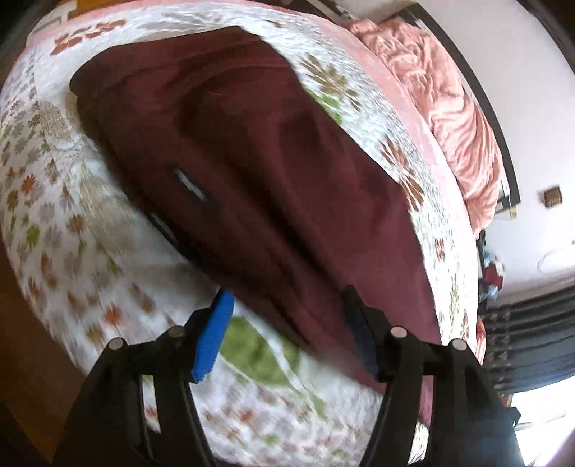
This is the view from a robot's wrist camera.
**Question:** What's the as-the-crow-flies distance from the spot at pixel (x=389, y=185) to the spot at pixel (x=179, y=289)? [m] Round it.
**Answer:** It's about 0.27 m.

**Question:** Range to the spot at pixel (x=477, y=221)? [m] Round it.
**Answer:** That's 1.10 m.

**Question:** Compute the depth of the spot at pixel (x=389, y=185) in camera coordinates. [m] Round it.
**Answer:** Roughly 0.27 m from the viewpoint.

